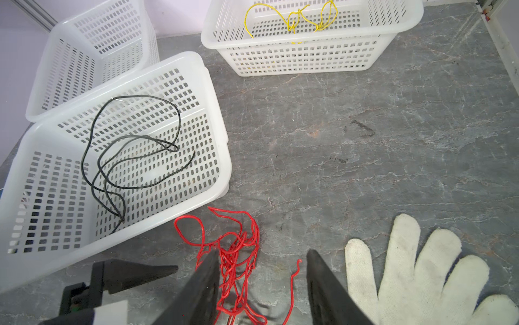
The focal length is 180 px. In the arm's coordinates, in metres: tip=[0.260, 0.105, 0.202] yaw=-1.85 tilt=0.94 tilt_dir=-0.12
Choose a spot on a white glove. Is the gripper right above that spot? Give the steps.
White glove: at (415, 300)
Going straight down, the gripper lands at: (288, 254)
Offset right in the image: about 0.146 m
Offset up in the image: about -0.047 m
Image right, in the arm's axes = (cos(yaw), sin(yaw)) = (cos(-1.85), sin(-1.85)) = (-0.276, -0.961)
Image up, in the arm's axes = (-sin(yaw), cos(yaw)) = (0.961, -0.276)
Move = offset right * image right + offset up * image up = 0.146 * (-0.276, -0.961) + (-0.047) * (0.961, -0.276) = (-0.085, -0.127) m
Target = tip + move = (0.260, 0.105) + (-0.085, -0.127) = (0.175, -0.022) m
Length of the move = sqrt((-0.085)^2 + (-0.127)^2) = 0.153 m
Lined up (within 0.02 m)? 0.153 >= 0.02, so no
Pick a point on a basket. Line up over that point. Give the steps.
Basket: at (345, 48)
Going straight down, the gripper lands at: (288, 254)
Offset right in the image: about 0.117 m
Offset up in the image: about 0.283 m
Image right, in the arm's axes = (cos(yaw), sin(yaw)) = (cos(-1.85), sin(-1.85)) = (-0.276, -0.961)
Image up, in the arm's axes = (-sin(yaw), cos(yaw)) = (0.961, -0.276)
Move = offset right * image right + offset up * image up = 0.117 * (-0.276, -0.961) + 0.283 * (0.961, -0.276) = (0.240, -0.191) m
Target = tip + move = (0.260, 0.105) + (0.240, -0.191) = (0.500, -0.086) m
Length of the move = sqrt(0.240^2 + (-0.191)^2) = 0.307 m
Lined up already (within 0.02 m)? 0.307 >= 0.02, so no
